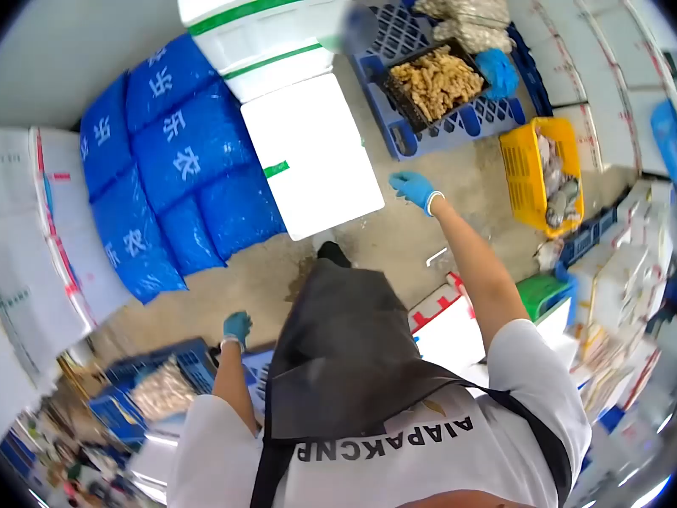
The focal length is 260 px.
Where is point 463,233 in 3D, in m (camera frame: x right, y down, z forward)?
(0.226, -0.036, 0.433)

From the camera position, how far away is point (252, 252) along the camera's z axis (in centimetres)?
127.6

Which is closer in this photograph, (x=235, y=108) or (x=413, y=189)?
(x=413, y=189)

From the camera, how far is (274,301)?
139.1cm

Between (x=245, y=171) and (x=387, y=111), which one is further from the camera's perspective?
(x=387, y=111)

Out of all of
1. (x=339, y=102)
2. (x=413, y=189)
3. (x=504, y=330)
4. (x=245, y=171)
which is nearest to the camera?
(x=504, y=330)

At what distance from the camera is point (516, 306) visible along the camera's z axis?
0.33 meters

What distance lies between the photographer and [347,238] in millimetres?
1400

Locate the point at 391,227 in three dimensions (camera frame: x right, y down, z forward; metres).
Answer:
(0.289, -0.146, 1.402)

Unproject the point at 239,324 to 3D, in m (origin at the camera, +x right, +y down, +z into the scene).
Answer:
(-0.254, 0.182, 0.616)

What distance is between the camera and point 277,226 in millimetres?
1028

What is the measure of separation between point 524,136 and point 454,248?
1.23 m

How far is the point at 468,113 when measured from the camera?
3.776ft

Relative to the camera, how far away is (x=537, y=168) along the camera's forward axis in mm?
1061

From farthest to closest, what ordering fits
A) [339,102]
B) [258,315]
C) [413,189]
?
[258,315] → [339,102] → [413,189]

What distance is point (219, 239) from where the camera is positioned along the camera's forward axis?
1052 millimetres

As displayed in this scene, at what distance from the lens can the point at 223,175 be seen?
0.92 metres

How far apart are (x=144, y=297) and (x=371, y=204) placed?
112.9 cm

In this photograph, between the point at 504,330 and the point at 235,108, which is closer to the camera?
the point at 504,330

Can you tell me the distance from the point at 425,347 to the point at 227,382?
3.042ft

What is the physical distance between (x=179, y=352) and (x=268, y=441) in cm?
141.8

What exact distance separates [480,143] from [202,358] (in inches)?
83.91

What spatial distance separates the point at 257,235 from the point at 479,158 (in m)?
1.36
